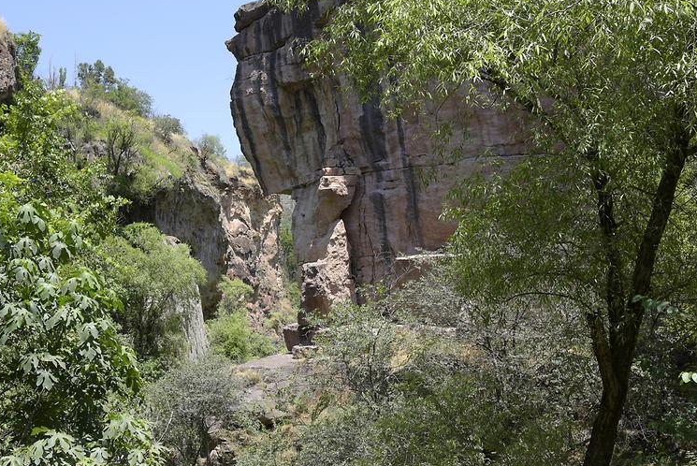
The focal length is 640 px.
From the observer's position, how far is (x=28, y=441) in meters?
4.29

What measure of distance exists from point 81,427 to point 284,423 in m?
10.1

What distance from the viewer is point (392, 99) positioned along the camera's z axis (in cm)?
680

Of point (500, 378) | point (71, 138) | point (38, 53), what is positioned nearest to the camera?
point (500, 378)

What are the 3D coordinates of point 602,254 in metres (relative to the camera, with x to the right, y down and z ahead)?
(2.16, 0.19, 5.51)

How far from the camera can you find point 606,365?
5.47 meters

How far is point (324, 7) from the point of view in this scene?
20420 mm

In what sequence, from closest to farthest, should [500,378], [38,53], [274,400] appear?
[500,378] → [274,400] → [38,53]

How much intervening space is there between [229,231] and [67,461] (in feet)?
106

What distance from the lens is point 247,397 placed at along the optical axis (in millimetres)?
16417

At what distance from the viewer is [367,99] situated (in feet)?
24.4

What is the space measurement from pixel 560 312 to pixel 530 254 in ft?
11.2

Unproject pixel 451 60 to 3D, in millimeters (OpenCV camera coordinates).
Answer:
(810, -1362, 5070)

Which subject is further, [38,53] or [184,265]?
[38,53]

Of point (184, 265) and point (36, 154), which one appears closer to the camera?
point (36, 154)

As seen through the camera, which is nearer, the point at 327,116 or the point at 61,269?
the point at 61,269

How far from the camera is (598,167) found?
16.8 feet

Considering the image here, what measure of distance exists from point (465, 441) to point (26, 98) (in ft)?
25.7

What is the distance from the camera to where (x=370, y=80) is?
7356mm

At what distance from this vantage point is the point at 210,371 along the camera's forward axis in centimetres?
1598

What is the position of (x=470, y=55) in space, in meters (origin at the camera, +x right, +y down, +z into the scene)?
(0.97, -1.41, 5.14)

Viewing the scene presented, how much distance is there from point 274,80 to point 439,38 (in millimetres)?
17819

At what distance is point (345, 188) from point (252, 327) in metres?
15.7
